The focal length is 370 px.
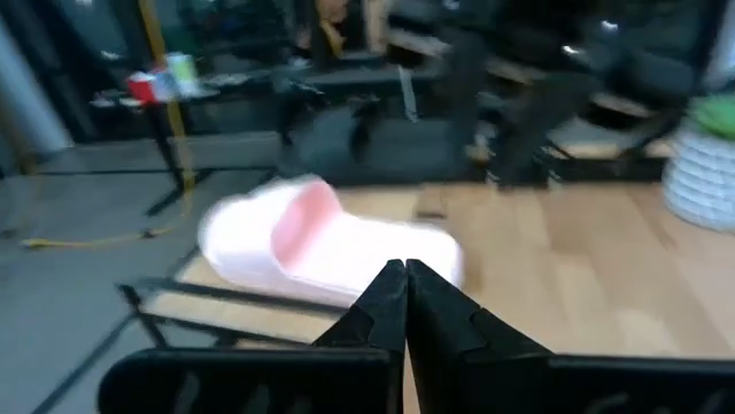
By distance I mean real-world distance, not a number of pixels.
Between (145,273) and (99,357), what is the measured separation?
0.57 meters

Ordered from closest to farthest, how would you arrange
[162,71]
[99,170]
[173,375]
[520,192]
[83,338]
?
[173,375], [520,192], [83,338], [162,71], [99,170]

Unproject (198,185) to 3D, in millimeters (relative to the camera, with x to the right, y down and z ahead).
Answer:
(-1408, -208, 3017)

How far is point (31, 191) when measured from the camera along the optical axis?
337.7 cm

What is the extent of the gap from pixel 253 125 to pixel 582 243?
3724 millimetres

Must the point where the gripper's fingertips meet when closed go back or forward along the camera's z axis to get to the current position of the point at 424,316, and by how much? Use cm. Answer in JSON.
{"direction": "back", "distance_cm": 3.2}

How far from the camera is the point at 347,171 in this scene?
17.05 inches

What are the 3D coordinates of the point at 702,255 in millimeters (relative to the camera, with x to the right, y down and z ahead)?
(428, 58, 475)

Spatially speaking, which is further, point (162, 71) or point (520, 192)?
point (162, 71)

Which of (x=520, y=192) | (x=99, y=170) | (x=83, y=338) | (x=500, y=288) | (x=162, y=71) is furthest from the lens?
(x=99, y=170)

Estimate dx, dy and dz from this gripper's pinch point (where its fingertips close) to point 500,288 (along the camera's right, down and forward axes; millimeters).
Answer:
(156, 80, 367)

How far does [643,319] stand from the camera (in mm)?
407

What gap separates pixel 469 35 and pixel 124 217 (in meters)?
3.09

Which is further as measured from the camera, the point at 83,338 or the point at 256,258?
the point at 83,338

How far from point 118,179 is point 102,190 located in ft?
0.64

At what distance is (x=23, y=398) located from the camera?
1.48 m

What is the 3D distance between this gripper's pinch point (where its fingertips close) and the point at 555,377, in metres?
0.08

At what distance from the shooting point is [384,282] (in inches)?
3.39

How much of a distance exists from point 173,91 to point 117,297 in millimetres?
1190

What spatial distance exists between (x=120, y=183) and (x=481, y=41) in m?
3.84

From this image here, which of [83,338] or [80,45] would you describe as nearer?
[83,338]

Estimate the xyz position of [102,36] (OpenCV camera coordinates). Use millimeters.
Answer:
(-2713, -1768, 3718)

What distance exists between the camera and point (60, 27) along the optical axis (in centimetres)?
373.5

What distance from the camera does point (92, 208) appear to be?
2.90 m

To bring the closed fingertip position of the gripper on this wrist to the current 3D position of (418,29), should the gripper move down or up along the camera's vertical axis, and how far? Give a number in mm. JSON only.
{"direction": "up", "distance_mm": 135}

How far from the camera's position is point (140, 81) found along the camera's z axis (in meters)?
2.13

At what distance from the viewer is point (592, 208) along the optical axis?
59.2 centimetres
